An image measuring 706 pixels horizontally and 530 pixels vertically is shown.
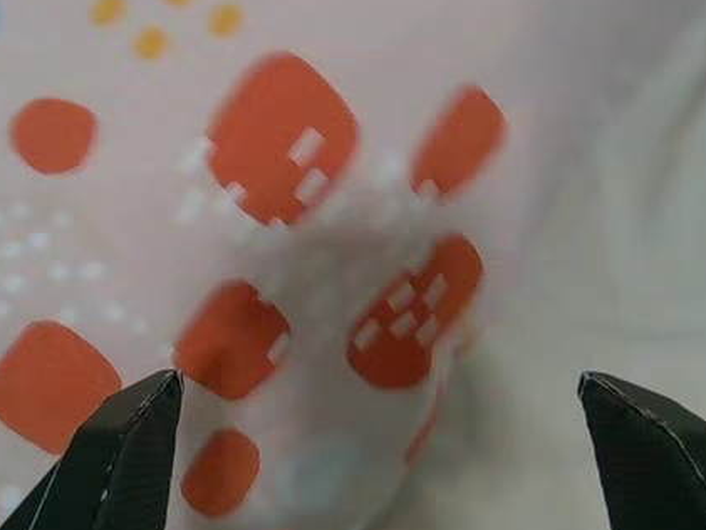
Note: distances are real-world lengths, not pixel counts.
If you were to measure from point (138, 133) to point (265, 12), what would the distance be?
0.110 ft

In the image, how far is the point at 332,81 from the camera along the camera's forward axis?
133 mm

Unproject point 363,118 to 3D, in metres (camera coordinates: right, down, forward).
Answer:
(0.002, -0.029, 0.136)

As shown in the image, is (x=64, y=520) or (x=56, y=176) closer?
(x=64, y=520)

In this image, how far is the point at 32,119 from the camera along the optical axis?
133mm

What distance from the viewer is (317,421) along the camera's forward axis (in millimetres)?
151

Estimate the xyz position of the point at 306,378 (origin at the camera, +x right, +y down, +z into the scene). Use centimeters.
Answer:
(-1.0, 2.5, 14.8)

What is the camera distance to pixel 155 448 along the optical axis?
0.096 metres

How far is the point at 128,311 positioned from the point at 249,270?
0.025 m

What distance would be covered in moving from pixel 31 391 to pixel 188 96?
0.067 m

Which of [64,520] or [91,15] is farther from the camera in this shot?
[91,15]

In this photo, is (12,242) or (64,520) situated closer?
(64,520)

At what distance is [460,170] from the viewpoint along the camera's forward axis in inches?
5.72

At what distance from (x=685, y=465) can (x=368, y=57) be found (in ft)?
0.296

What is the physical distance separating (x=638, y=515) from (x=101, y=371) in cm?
10.0

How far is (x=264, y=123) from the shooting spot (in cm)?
13.2

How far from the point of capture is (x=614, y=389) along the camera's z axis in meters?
0.105

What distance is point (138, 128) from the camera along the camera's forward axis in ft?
0.435

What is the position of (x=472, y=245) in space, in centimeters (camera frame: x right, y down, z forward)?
(2.6, -0.4, 15.4)

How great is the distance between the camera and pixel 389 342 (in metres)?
0.152

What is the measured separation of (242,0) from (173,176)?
0.117 feet
